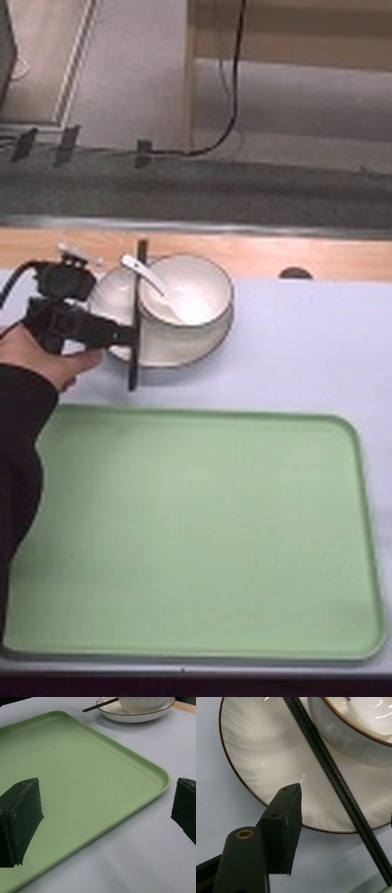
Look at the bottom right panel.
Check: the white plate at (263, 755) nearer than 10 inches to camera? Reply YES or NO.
YES.
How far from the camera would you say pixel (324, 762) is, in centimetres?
Around 16.1 centimetres.
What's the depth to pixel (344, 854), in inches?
Around 6.3 inches.
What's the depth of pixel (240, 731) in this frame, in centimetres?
Around 16.7 centimetres.
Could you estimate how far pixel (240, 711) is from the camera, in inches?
Around 6.7 inches.
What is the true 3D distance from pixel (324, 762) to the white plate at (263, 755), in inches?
Around 2.0 inches.
